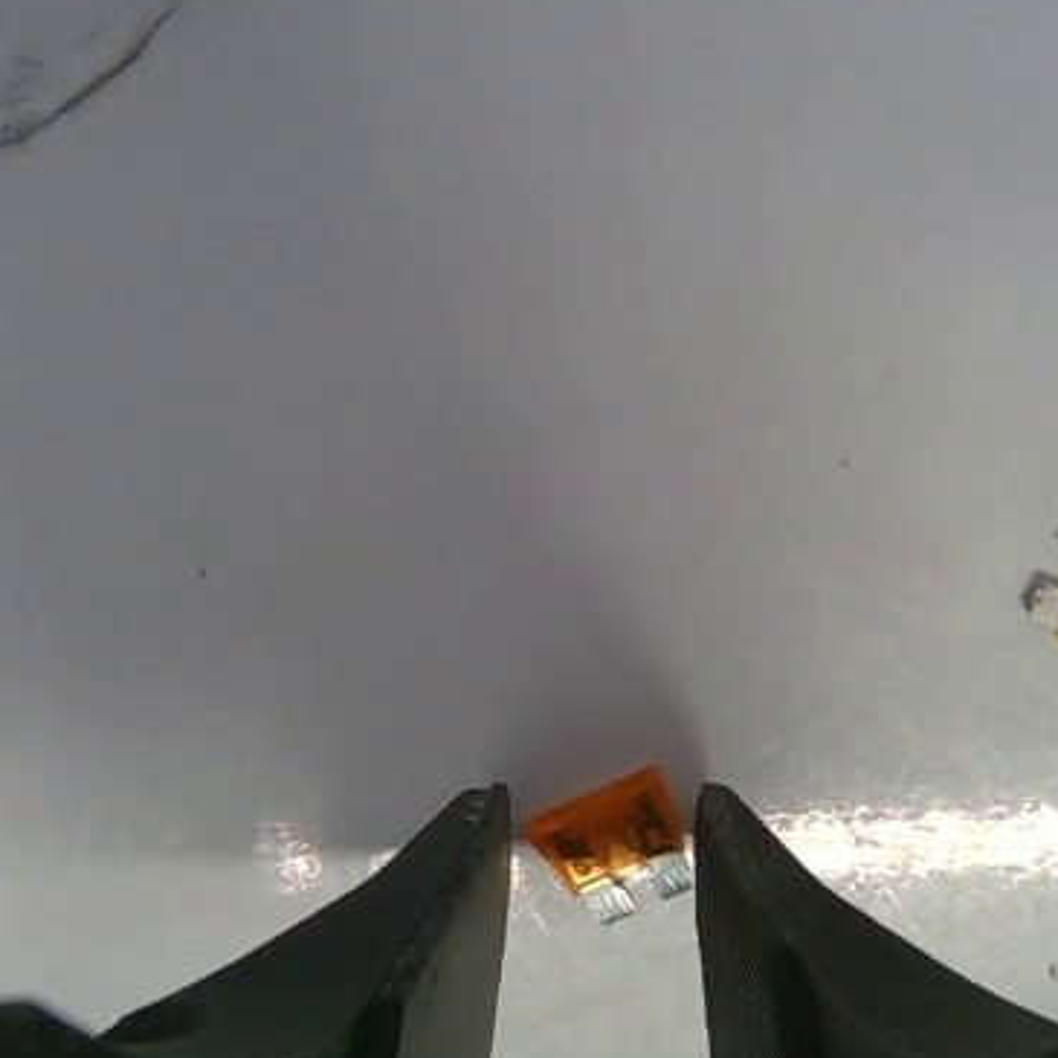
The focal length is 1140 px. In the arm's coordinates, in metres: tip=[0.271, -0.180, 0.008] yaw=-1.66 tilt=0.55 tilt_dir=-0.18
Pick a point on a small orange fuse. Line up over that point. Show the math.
Small orange fuse: at (610, 844)
Spot straight below the gripper: (552, 799)
Offset right in the image ≈ 0.008 m
Offset up in the image ≈ -0.005 m
Image right, in the arm's axes = (cos(yaw), sin(yaw)) = (cos(-1.66), sin(-1.66)) = (-0.089, -0.996)
Image up, in the arm's axes = (-sin(yaw), cos(yaw)) = (0.996, -0.089)
Move = offset right × image right + offset up × image up = 0.008 × (-0.089, -0.996) + (-0.005) × (0.996, -0.089) = (-0.006, -0.008) m
New position = tip + move = (0.271, -0.180) + (-0.006, -0.008) = (0.265, -0.188) m
Distance to move = √((-0.006)² + (-0.008)²) = 0.010 m
Lined up before the move (within 0.02 m)? 0.010 < 0.02, so yes
